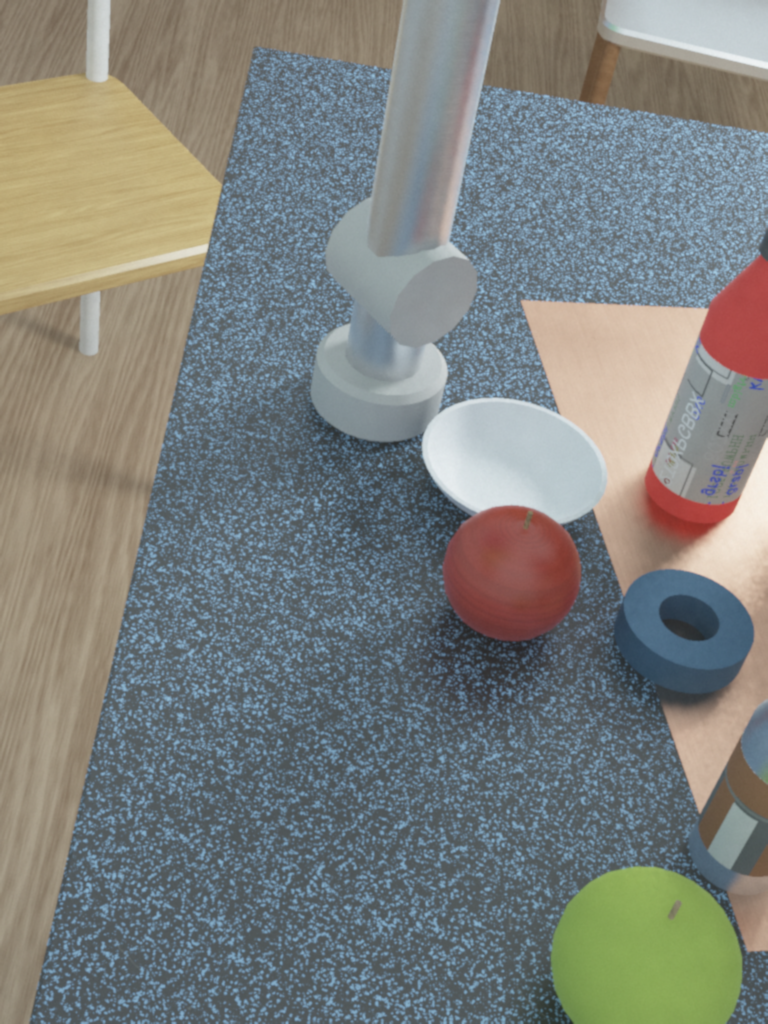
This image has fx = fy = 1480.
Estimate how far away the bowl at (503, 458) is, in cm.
83.7
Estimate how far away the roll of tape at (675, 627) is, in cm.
73.5
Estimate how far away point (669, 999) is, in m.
0.556
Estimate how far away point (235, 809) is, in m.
0.656
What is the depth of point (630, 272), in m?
1.023
